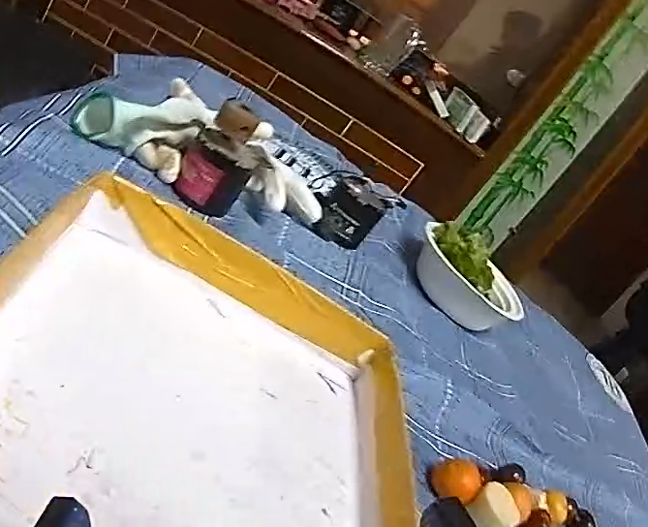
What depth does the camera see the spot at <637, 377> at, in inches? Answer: 129.1in.
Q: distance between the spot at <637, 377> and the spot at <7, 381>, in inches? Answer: 147.3in.
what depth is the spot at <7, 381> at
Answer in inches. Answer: 9.4in.
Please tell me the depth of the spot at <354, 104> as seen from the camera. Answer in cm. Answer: 132.2cm.
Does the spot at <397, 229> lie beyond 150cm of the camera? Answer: No.
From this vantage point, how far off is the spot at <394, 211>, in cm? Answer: 76.8cm.
